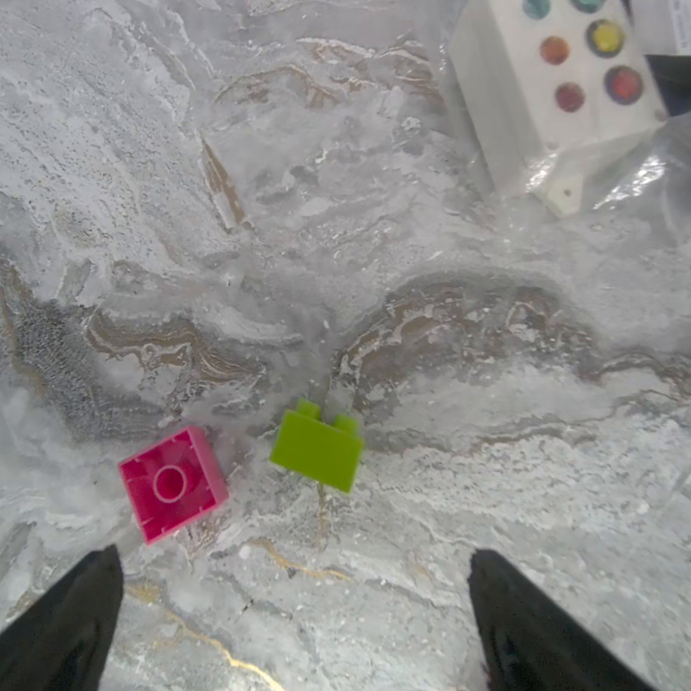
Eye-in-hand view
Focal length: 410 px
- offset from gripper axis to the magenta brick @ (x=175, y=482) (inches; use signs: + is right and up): -1.9, -1.3
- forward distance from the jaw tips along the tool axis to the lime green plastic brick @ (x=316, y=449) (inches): 2.2
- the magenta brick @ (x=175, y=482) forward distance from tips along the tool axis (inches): 2.5
